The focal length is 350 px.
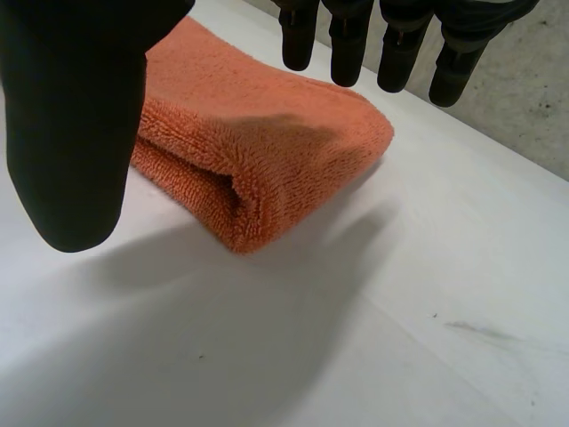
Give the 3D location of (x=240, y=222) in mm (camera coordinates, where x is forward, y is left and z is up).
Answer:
(141, 16, -5)

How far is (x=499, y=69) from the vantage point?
54.7 centimetres

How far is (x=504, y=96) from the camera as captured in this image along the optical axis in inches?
21.80

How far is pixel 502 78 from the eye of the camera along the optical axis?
0.549m

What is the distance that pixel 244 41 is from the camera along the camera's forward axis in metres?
0.466

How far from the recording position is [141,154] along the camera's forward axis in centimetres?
16.1

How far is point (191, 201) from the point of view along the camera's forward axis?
0.498ft

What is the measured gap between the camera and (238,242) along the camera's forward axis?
14.2cm

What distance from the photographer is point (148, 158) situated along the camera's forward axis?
0.522 ft

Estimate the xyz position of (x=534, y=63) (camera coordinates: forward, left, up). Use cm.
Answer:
(52.0, -38.0, 22.0)

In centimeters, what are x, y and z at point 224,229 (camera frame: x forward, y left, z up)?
(14.5, 2.3, -0.8)

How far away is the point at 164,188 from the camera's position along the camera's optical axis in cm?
15.9
